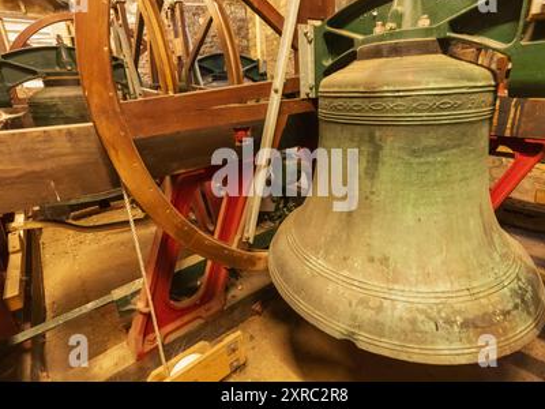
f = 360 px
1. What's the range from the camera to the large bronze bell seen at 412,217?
1044 mm.
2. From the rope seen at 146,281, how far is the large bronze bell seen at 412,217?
966 mm.
